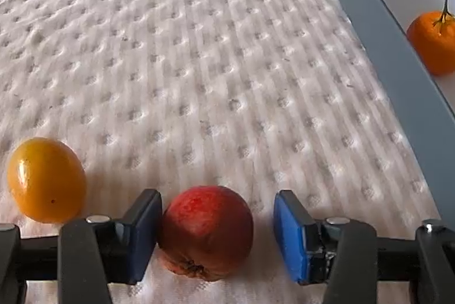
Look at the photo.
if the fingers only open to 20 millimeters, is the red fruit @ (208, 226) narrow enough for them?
No.
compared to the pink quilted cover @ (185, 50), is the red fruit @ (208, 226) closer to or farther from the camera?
Closer.
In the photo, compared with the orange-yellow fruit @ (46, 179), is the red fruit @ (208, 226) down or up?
Down.
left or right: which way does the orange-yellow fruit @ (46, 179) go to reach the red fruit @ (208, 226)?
Right.
